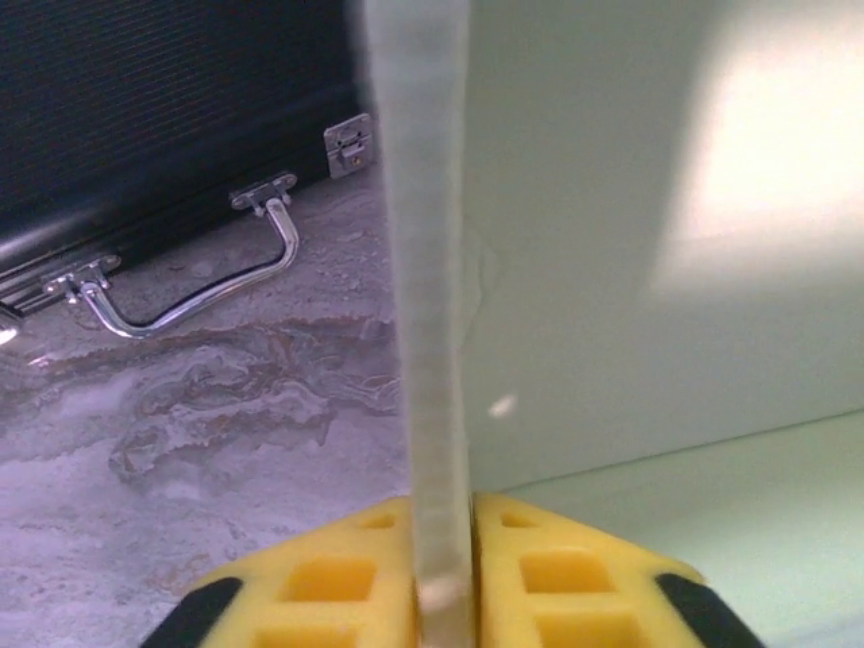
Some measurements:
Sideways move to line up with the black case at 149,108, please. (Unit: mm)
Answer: 138mm left
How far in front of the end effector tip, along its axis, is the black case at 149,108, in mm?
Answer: about 192mm
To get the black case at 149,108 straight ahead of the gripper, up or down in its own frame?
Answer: up
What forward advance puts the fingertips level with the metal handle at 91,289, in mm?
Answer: about 162mm
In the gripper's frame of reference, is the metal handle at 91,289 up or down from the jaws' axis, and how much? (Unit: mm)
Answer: 21mm down
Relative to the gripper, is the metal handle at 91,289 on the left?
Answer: yes
